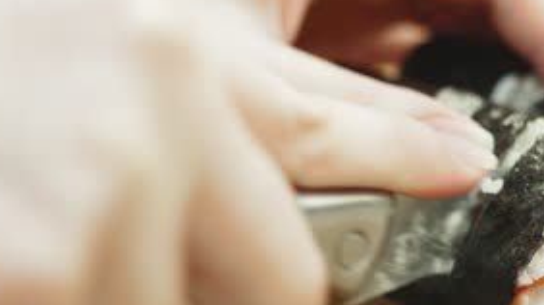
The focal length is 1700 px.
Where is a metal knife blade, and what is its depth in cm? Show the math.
Pixel: (384, 240)
Endpoints: (319, 242), (465, 232)
Apparent size = √((465 − 319)² + (242 − 232)²) = 146 px
Actual size ≈ 3.0 cm
Depth = focal length × actual size / apparent size = 1700 × 3.0 / 146 = 34.9 cm
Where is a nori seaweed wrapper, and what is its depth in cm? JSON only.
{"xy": [516, 230], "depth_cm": 34.6}
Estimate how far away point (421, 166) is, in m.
0.315
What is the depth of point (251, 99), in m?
0.285
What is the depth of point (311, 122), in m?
0.295
